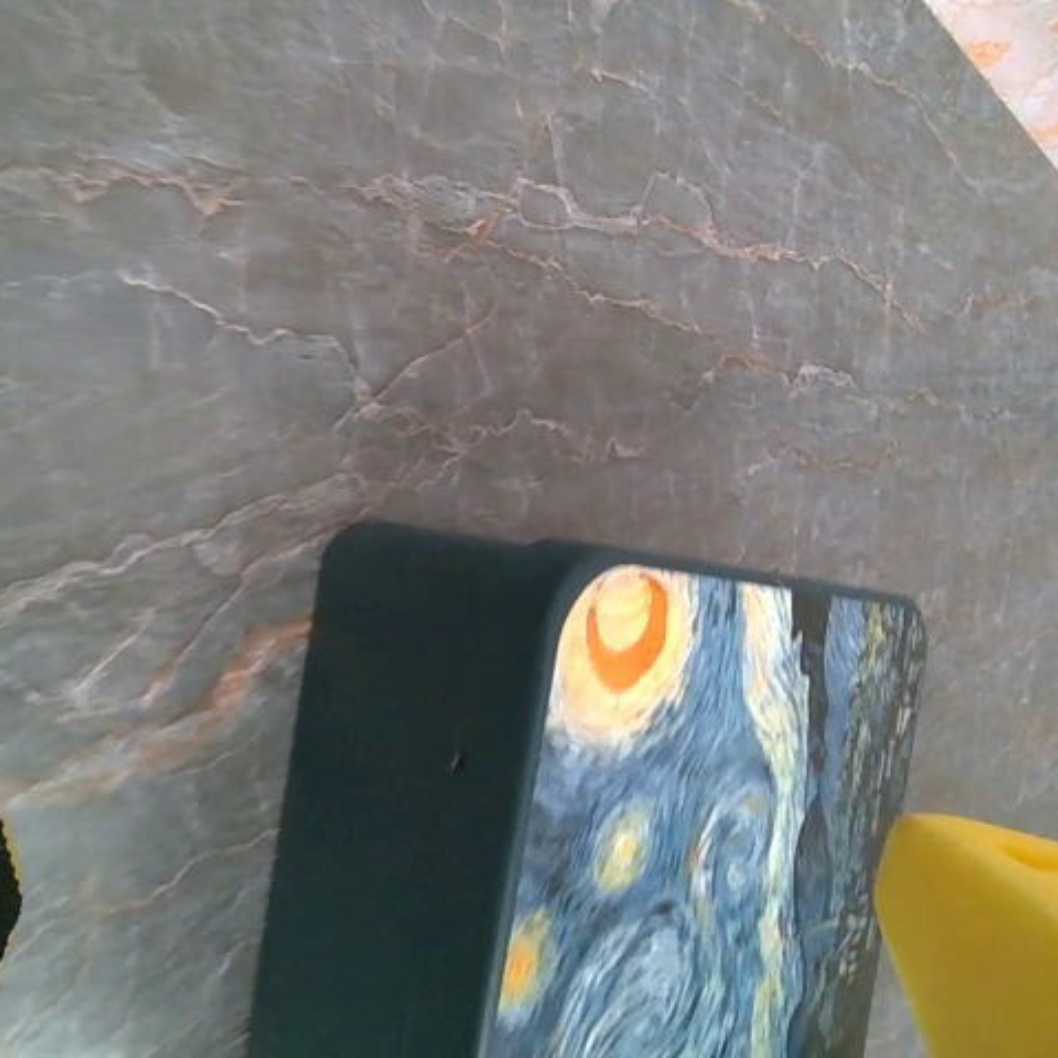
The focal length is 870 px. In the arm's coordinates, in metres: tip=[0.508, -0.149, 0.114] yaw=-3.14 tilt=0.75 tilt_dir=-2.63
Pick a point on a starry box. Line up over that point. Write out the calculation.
Starry box: at (600, 776)
Spot straight below the gripper: (136, 671)
Error right in the picture ≈ 0.048 m
Error up in the picture ≈ -0.010 m
Picture right, in the arm's axes = (cos(yaw), sin(yaw)) = (cos(-3.14), sin(-3.14)) = (-1.000, -0.002)
Picture up, in the arm's axes = (-sin(yaw), cos(yaw)) = (0.002, -1.000)
Move = error right · picture right + error up · picture up = 0.048 · (-1.000, -0.002) + (-0.010) · (0.002, -1.000) = (-0.048, 0.010) m
Goal = tip + move = (0.508, -0.149) + (-0.048, 0.010) = (0.460, -0.139) m
Distance to move = √((-0.048)² + 0.010²) = 0.049 m
Lined up before moving (within 0.02 m)? 0.049 ≥ 0.02, so no
